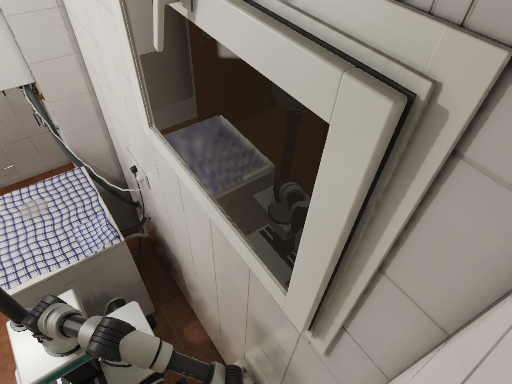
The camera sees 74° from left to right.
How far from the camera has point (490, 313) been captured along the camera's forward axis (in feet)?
1.004

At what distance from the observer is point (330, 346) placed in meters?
0.681

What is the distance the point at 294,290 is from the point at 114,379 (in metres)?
1.230

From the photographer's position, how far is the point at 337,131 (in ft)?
1.153

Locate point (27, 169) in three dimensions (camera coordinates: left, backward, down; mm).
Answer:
(1949, -2901, -192)

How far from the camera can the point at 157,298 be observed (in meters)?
2.291

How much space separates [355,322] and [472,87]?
423mm

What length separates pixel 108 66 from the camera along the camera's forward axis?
127.0 cm

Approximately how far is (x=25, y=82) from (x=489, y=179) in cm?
201.9

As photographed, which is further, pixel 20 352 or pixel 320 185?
pixel 20 352

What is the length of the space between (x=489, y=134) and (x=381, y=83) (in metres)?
0.095

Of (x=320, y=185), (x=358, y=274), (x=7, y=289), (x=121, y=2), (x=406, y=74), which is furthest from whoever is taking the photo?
(x=7, y=289)

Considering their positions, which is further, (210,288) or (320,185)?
(210,288)

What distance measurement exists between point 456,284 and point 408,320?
0.115m

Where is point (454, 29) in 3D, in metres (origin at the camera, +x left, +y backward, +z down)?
(-0.144, -0.248, -0.118)

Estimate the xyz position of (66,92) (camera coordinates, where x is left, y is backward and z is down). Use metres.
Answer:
(0.948, -1.702, -0.498)

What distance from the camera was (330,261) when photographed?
474mm

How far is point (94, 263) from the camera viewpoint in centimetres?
157.5

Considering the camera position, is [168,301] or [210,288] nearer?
[210,288]

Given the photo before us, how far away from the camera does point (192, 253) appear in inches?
57.25

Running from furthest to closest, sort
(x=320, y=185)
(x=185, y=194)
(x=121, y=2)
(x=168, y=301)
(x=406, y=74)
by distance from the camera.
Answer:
(x=168, y=301) > (x=185, y=194) > (x=121, y=2) > (x=320, y=185) > (x=406, y=74)

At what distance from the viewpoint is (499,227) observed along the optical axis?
29.0cm

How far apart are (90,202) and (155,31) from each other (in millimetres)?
1414
